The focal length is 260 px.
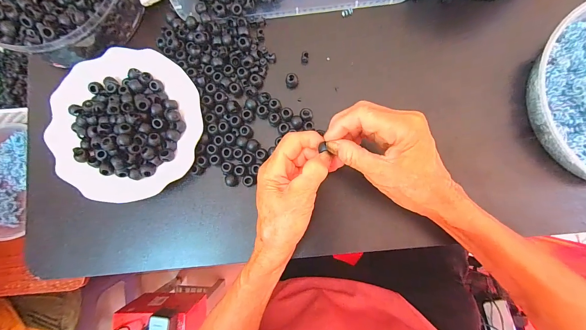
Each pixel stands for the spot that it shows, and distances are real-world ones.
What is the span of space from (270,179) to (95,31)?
276 mm

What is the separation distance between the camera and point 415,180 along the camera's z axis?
213 millimetres

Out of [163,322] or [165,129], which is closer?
[165,129]

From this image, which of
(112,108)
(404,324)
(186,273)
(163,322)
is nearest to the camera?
(112,108)

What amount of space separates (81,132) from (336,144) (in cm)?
29.7

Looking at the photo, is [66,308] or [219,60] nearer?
[219,60]

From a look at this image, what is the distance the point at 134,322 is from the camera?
0.726 meters

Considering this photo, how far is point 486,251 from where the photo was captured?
236 millimetres

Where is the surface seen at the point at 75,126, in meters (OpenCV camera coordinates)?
(-0.258, -0.045, 0.308)

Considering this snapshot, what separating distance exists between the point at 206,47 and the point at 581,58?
16.92 inches

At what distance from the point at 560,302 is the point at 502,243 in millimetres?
75

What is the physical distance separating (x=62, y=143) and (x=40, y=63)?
110mm

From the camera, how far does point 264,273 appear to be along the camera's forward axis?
256 millimetres

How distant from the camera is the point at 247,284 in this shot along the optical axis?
0.265 metres

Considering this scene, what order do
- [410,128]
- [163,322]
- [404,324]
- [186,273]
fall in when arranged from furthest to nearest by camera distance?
[186,273], [163,322], [404,324], [410,128]

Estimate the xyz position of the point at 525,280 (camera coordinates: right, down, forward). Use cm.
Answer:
(20.8, 10.3, 23.1)

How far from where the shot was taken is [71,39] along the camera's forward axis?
294mm

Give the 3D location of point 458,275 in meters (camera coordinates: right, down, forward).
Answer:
(0.276, 0.183, 0.430)

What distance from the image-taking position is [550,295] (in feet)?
0.745

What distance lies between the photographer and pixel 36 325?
638mm

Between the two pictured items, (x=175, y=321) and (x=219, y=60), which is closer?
(x=219, y=60)

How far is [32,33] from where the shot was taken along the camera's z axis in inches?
11.04

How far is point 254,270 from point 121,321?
0.698 m
